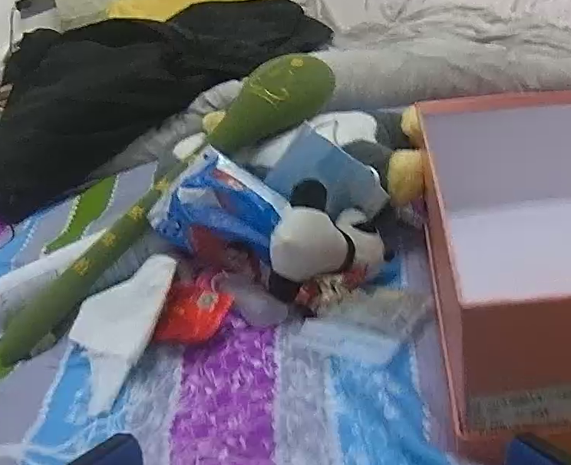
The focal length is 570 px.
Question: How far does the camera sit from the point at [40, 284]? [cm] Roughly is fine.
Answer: 54 cm

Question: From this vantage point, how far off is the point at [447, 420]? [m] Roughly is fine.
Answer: 0.33 m

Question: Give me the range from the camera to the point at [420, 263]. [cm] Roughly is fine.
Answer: 50 cm

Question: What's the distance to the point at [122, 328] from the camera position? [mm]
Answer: 465 mm

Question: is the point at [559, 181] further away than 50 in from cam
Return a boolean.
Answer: false

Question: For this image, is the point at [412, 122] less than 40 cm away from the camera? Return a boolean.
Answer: false

